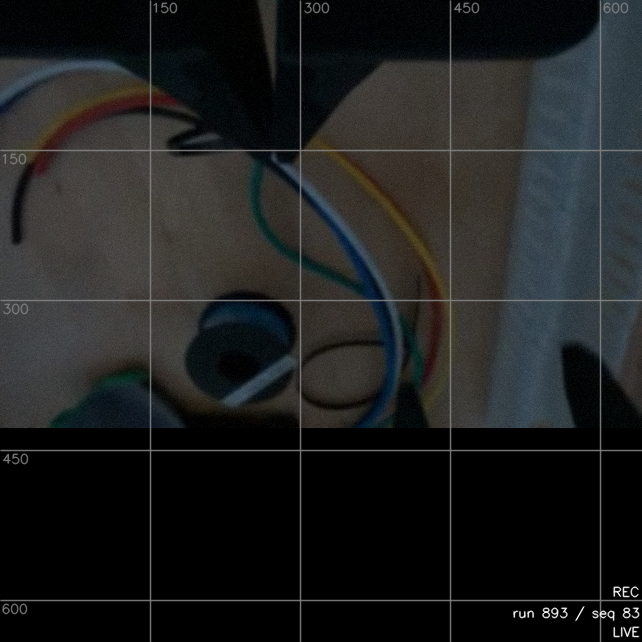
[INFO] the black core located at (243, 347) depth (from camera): 0.255m
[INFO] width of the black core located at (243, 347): 0.064m
